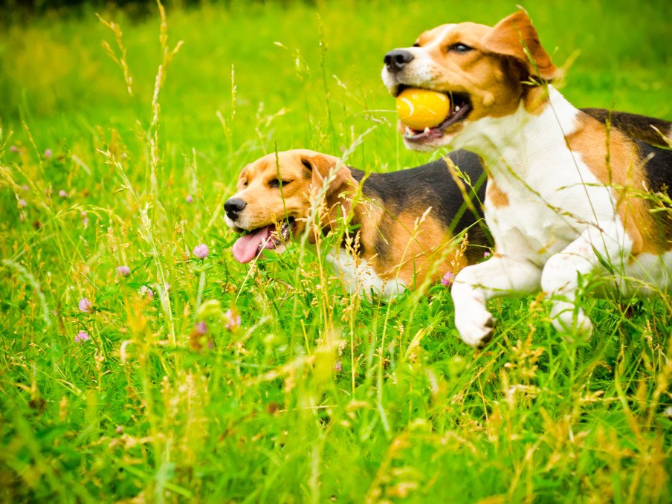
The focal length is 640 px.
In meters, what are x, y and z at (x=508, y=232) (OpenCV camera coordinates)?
(0.83, -0.09, 3.09)

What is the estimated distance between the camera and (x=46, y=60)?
12248 mm

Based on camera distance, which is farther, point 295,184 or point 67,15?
point 67,15

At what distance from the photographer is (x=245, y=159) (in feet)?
19.0

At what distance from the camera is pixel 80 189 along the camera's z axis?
5.65m

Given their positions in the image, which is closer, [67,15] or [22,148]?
[22,148]

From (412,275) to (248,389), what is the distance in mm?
1804

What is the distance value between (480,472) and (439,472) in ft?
0.69

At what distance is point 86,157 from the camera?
20.7 feet

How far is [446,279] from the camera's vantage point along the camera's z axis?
308cm

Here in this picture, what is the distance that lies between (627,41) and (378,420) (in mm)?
11883

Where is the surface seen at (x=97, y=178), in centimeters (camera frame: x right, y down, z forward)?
(-217, -66, 587)

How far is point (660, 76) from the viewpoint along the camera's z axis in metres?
10.2

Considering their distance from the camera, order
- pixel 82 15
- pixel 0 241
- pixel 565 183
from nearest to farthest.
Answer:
pixel 565 183, pixel 0 241, pixel 82 15

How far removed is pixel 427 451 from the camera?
1.99 m

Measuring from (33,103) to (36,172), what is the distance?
6390 mm

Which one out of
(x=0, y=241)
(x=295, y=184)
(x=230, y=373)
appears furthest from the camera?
(x=0, y=241)

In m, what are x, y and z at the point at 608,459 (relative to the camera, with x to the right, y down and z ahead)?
(0.81, 0.62, 1.90)

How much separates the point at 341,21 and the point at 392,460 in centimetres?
1239

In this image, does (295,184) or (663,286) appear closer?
(663,286)

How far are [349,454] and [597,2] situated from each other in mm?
13837

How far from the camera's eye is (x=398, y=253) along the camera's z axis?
3.87m

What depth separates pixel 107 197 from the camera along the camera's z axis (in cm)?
504
